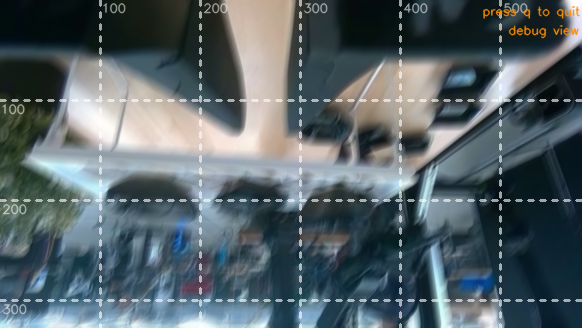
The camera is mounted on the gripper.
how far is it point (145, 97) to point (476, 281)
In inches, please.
159.8
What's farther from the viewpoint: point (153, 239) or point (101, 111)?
point (153, 239)
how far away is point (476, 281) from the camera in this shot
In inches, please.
133.3
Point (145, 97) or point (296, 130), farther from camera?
point (145, 97)
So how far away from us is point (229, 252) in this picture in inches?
156.1
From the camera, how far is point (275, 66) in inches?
14.3
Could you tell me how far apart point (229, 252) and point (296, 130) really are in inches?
162.7
